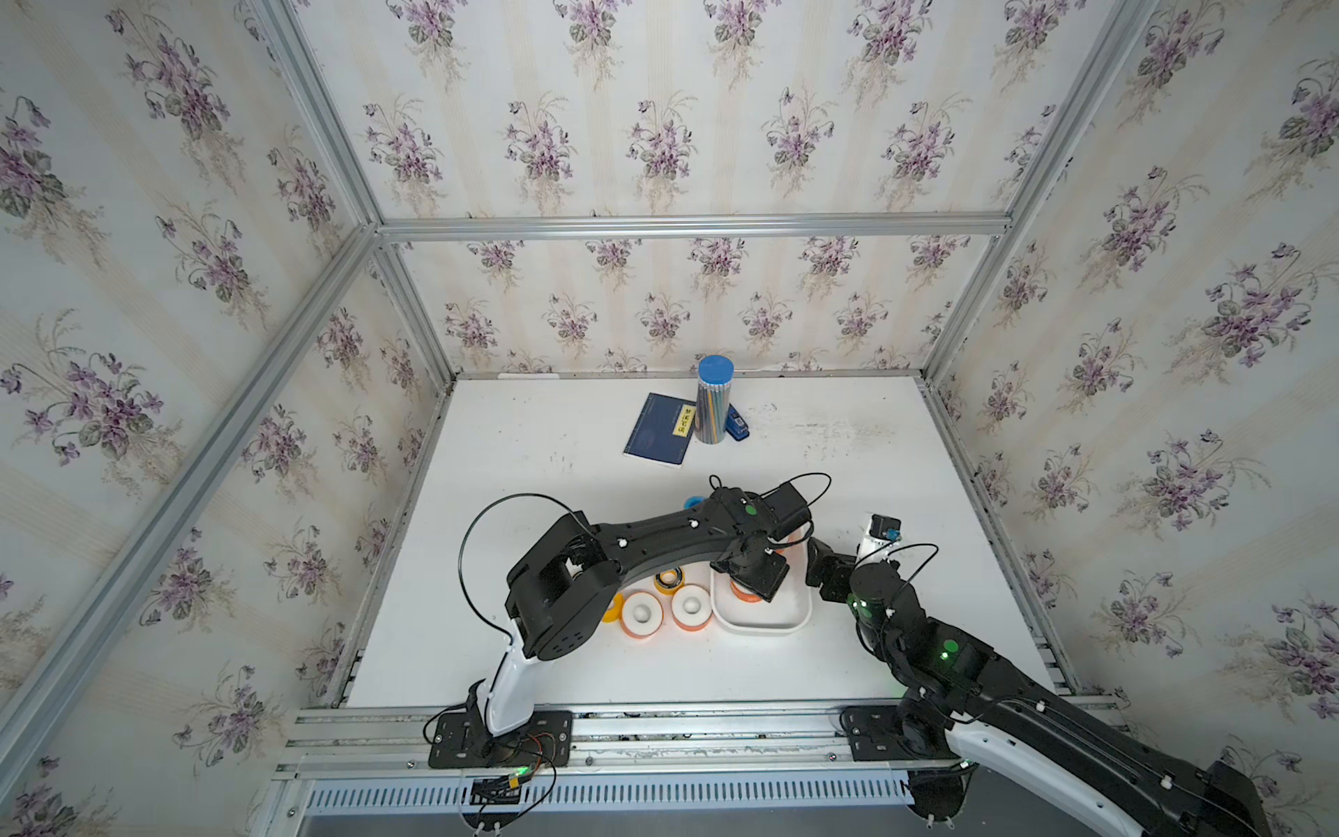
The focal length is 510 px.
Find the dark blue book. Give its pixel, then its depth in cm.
(662, 433), 111.2 cm
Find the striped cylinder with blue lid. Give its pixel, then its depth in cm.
(713, 402), 100.3 cm
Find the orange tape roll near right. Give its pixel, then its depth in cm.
(692, 602), 87.4 cm
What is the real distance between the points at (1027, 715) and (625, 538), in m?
0.447
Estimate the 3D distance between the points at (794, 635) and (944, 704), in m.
0.292
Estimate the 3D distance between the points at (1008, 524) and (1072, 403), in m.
0.287
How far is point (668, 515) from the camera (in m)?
0.582
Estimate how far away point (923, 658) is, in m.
0.589
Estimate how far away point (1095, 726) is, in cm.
49.8
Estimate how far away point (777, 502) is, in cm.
69.3
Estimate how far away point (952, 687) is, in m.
0.558
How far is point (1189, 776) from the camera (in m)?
0.454
